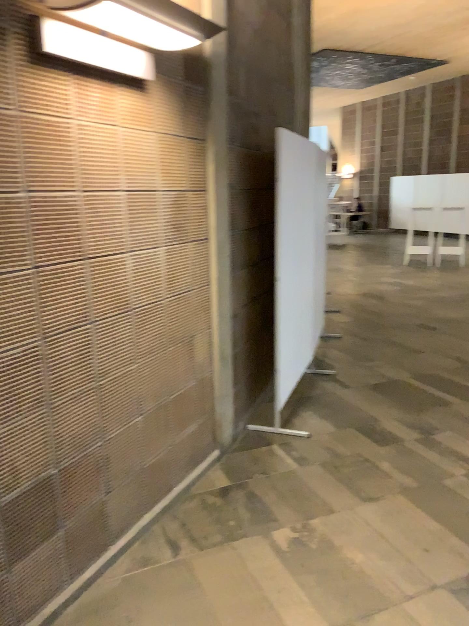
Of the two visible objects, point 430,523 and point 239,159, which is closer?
point 430,523

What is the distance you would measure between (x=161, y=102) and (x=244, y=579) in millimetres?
2116

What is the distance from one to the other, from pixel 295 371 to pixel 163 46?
8.78 ft

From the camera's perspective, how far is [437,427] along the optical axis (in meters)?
3.46

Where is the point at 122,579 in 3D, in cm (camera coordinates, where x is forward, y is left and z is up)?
(215, 46, -113)

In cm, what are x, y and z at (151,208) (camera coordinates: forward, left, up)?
(240, 38, 45)

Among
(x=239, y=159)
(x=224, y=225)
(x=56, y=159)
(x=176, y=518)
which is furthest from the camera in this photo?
(x=239, y=159)

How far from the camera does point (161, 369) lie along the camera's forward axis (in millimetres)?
2574

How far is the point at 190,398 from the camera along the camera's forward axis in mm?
2873

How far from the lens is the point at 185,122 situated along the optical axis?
261 centimetres

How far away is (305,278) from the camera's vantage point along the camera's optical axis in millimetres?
4035

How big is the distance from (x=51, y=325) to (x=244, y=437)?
1836 millimetres

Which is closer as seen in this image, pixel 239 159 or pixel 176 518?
pixel 176 518

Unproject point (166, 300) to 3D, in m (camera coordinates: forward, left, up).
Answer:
(2.57, 0.33, 0.03)

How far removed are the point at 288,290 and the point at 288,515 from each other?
1584 millimetres

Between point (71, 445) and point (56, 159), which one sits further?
point (71, 445)

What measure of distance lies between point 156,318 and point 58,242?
73 centimetres

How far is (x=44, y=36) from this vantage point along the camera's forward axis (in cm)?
171

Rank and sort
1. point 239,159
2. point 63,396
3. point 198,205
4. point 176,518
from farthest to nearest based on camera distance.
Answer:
point 239,159 > point 198,205 > point 176,518 > point 63,396

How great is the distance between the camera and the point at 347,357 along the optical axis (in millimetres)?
4914

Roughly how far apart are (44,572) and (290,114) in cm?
394

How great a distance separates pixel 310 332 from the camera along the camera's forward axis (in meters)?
4.70

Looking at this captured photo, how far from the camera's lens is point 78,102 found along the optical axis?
192 centimetres
